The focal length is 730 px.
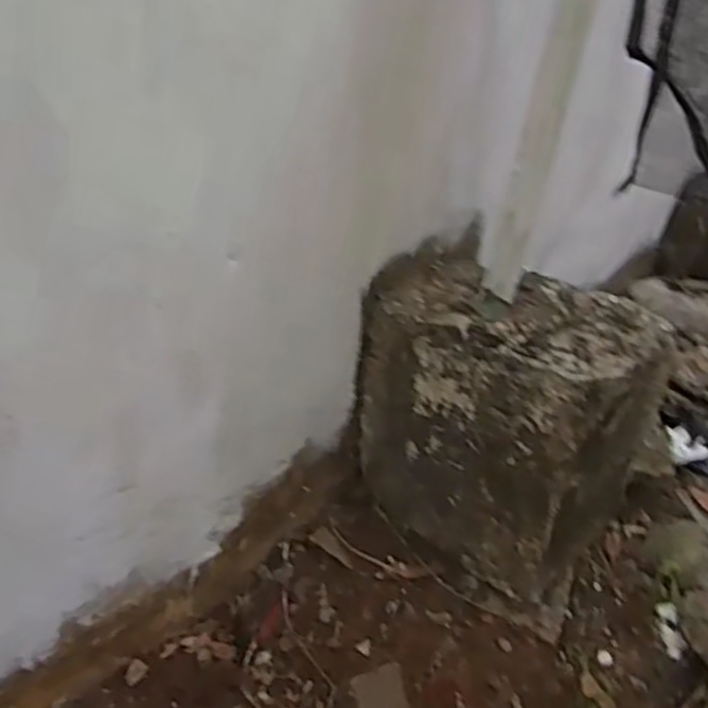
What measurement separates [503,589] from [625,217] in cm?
77.3

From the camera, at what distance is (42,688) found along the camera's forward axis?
705 mm

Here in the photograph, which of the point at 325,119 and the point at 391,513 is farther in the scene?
the point at 391,513

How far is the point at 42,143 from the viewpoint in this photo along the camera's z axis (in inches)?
18.41

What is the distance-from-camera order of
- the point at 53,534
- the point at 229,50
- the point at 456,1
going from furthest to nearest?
the point at 456,1 > the point at 53,534 > the point at 229,50

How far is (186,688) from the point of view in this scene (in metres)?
0.776

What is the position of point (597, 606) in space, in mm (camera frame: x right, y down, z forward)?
(299, 310, 892)

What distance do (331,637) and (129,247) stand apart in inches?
19.59

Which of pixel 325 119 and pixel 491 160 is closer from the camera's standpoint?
pixel 325 119

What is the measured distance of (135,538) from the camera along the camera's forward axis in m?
0.712

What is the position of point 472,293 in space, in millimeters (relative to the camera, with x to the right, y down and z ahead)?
(138, -71, 848)

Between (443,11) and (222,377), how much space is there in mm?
418

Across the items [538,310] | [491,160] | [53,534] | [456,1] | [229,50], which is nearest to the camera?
[229,50]

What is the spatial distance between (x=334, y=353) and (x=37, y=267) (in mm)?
388

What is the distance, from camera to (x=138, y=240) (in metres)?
0.563

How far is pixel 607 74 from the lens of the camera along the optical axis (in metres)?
1.049

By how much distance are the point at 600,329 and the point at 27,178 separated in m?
0.579

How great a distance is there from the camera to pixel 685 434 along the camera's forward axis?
1.087 metres

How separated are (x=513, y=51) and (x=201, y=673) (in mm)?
782

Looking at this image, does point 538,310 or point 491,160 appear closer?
point 538,310

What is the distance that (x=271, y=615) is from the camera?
0.838 meters

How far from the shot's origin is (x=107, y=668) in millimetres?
759

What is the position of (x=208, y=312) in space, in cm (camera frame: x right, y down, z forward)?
(-13.1, -3.8, 65.1)
